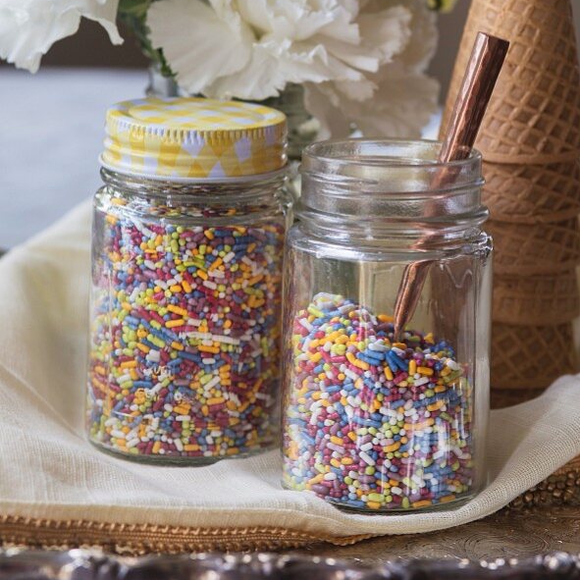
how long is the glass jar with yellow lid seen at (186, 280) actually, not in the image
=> 0.108 meters.
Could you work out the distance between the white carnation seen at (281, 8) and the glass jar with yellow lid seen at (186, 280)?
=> 0.097 meters.
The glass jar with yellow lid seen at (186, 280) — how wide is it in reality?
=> 0.055 meters.
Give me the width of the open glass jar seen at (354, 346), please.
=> 0.058 meters.
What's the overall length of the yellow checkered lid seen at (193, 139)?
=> 0.054 meters.
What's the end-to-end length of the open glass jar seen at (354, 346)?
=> 0.105 meters.
